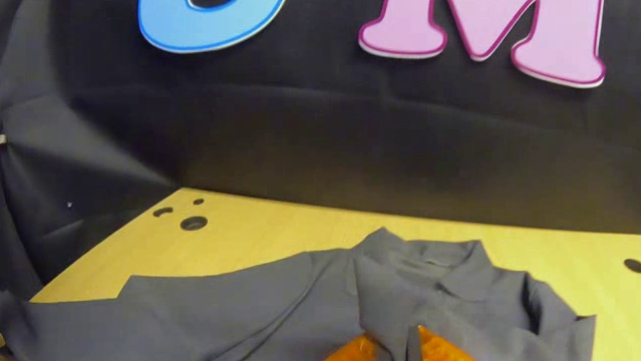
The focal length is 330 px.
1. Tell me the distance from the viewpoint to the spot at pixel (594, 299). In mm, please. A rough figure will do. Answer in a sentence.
The estimated depth of the spot at pixel (594, 299) from the camera is 302 mm.
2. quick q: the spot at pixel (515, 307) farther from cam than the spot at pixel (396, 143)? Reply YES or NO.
NO
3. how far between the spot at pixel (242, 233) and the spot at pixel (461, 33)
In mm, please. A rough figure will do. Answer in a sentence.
In the real scene, the spot at pixel (242, 233) and the spot at pixel (461, 33) are separated by 486 mm, point to point.
